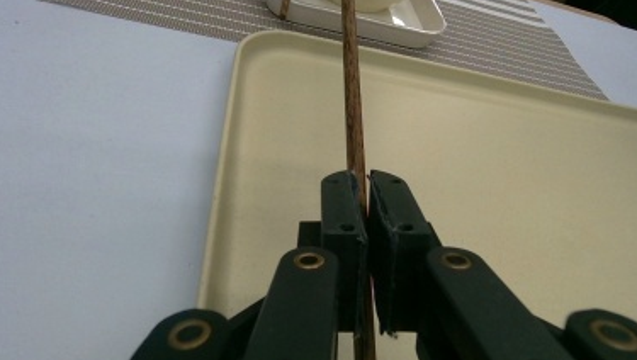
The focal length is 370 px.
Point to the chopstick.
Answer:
(352, 80)

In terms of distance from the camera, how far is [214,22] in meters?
0.243

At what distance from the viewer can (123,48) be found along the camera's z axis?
20.4 cm

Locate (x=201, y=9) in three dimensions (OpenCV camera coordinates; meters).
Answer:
(-0.079, -0.115, 0.250)

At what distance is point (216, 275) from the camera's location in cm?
13.3

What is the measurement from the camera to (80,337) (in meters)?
0.115

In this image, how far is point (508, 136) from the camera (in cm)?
24.7

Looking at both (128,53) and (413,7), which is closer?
(128,53)

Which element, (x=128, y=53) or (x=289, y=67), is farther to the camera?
(x=289, y=67)

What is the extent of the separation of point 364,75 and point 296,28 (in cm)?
6.4

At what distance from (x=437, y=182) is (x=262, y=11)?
17.7 cm

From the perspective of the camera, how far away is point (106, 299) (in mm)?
123

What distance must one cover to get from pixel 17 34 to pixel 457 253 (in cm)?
23.4

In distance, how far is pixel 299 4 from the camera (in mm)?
253

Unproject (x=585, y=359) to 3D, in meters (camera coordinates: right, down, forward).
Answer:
(0.039, 0.027, 0.053)

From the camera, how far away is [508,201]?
0.207 meters

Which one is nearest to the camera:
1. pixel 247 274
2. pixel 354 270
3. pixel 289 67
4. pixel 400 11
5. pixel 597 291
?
pixel 354 270

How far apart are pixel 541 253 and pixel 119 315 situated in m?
0.193
